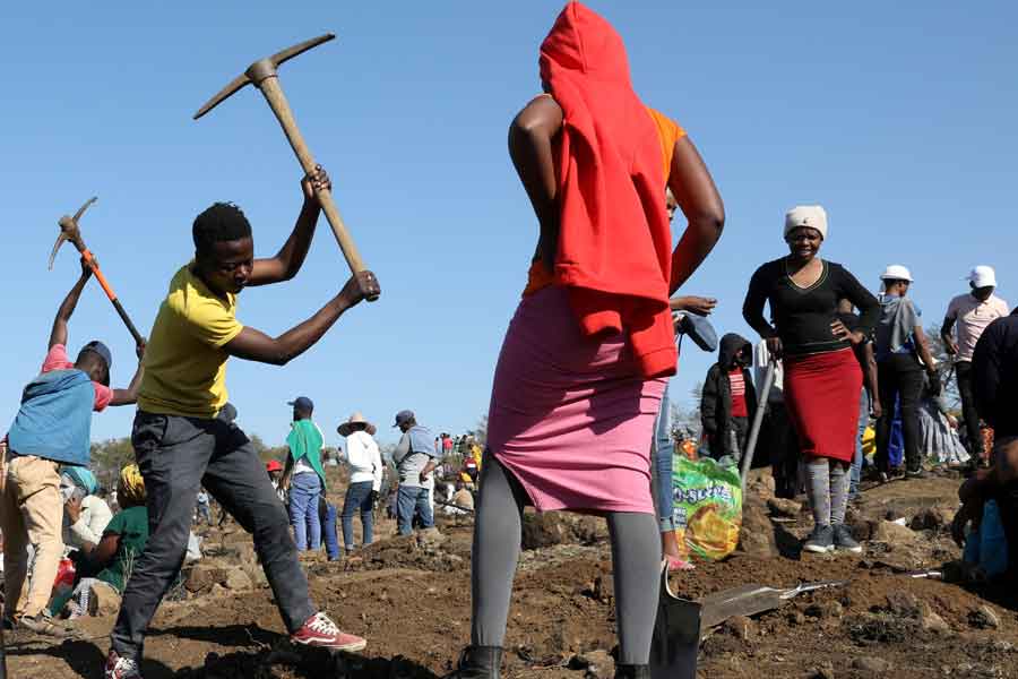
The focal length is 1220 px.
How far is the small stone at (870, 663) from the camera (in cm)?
433.6
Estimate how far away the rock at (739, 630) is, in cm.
493.4
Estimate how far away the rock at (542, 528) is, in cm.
807.0
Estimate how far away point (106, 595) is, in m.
7.383
